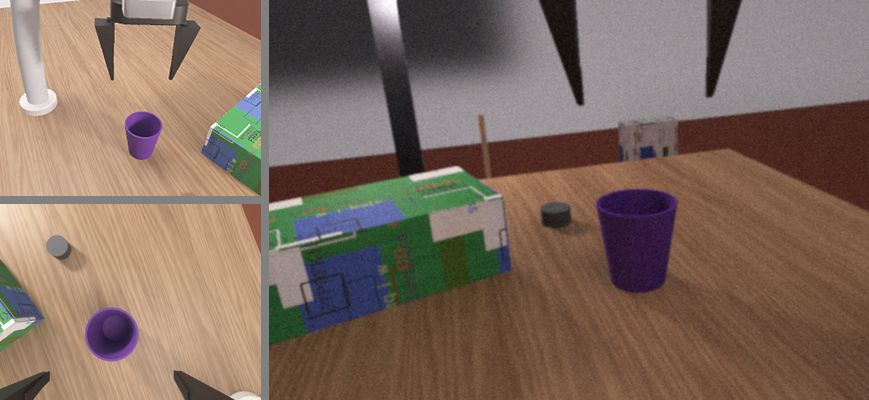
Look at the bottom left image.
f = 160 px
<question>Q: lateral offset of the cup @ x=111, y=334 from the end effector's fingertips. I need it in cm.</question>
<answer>left: 1.8</answer>
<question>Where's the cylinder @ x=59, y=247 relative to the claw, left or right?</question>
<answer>left</answer>
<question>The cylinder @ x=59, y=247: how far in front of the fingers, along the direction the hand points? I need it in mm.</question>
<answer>164</answer>
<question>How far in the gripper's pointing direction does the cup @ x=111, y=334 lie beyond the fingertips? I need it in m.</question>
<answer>0.172</answer>
